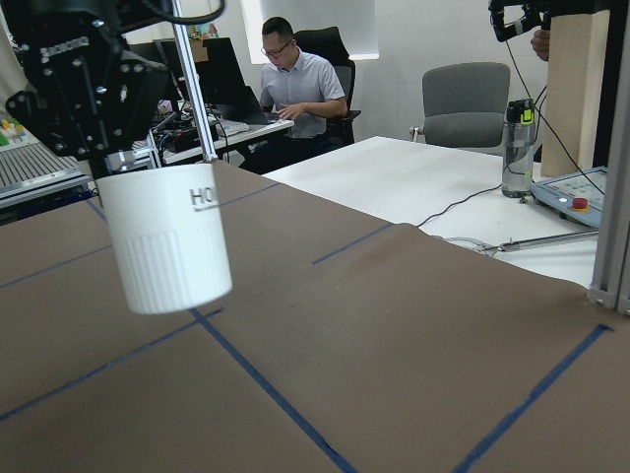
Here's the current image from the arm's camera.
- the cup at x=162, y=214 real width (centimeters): 8.3
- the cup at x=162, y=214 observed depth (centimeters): 33.9
